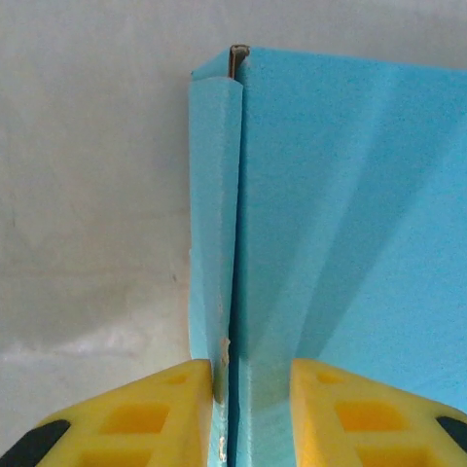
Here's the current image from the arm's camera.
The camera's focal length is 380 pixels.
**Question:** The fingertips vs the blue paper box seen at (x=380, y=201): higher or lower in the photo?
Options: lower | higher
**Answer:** lower

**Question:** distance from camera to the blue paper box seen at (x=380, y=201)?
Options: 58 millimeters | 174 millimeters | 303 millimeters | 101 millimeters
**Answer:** 101 millimeters

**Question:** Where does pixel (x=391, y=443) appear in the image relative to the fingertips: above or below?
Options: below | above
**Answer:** below

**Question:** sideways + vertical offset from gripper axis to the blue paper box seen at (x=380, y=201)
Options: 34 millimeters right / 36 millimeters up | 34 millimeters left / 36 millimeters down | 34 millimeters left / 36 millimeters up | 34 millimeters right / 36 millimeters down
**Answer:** 34 millimeters right / 36 millimeters up

